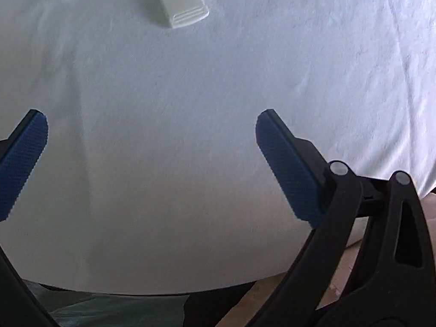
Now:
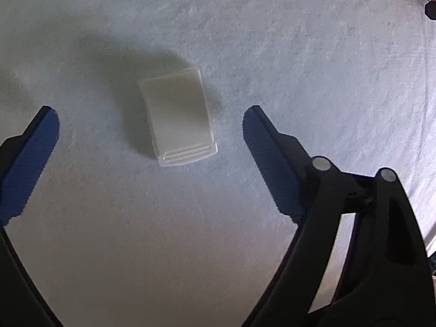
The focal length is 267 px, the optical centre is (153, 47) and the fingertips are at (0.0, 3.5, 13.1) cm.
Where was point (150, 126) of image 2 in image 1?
[161, 0]
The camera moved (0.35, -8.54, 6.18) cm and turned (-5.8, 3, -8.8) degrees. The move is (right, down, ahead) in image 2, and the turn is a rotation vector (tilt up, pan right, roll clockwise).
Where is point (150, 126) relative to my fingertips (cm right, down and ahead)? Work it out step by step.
Match in image 1: (161, 0)
Lens distortion: small
Without the rotation = (161, 0) rotated by (5.8, -3, 8.8) degrees = (156, -28)
Parallax in y = -28 - 126 = -154 px
Pixels from centre = -28 - 47 = -75 px
Depth = (focal length * move down - pixels from centre * move ahead) / parallax = (267 * (-8.54) - (-75) * 6.18) / (-154) = (-2280.18 - (-463.5)) / (-154) = -1816.68 / (-154) = 11.8 cm
Right of the camera = (x - centre x) * depth / focal length = (150 - 153) * 11.8 / 267 = -0.1 cm
Down from the camera = (y - centre y) * depth / focal length = (126 - 47) * 11.8 / 267 = 3.5 cm
Offset = (right, down, depth) - fingertips = (-0.1, 3.5, 11.8) - (0.0, 3.5, 13.1) = (-0.1, 0.0, -1.3) cm
Between the fingers? yes
